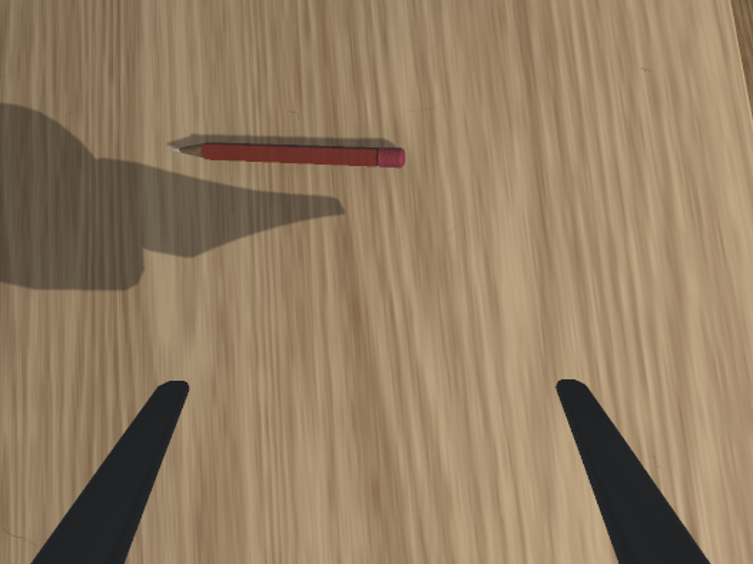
- the pencil seen at x=298, y=153 distance from lens (mm): 184
- lateral correction for the pencil seen at x=298, y=153: left
- sideways move to the surface at x=268, y=276 (mm): left: 48
- distance, fingertips to the surface at x=159, y=125 (mm): 175
- the surface at x=629, y=171 L/R of the gripper: right
- the surface at x=629, y=171 forward separation from the gripper tips along the gripper's axis (mm): 80
